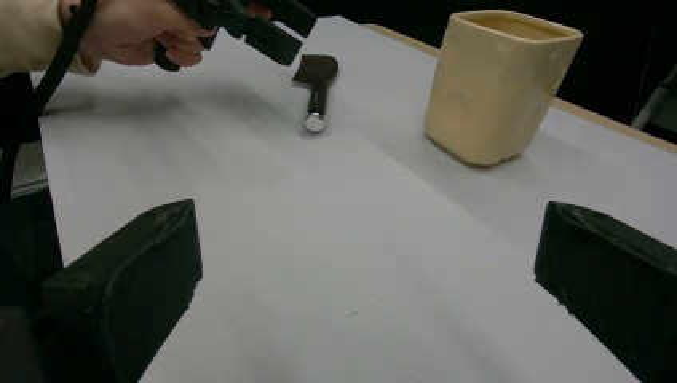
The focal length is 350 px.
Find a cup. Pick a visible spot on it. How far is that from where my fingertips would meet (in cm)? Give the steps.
Where the fingertips would meet: pixel (365, 211), depth ≈ 11.2 cm
Cup: pixel (508, 51), depth ≈ 24.0 cm
Forward = object depth − fingertip depth = 24.0 − 11.2 = 12.8 cm
Right of the fingertips ≈ 11.0 cm
Down from the fingertips ≈ -10.4 cm
Straight-line distance = √(forward² + right² + down²) = √(12.8² + 11.0² + (-10.4)²) = 19.8 cm
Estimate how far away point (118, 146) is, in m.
0.29
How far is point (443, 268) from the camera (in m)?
0.21
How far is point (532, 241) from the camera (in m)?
0.24
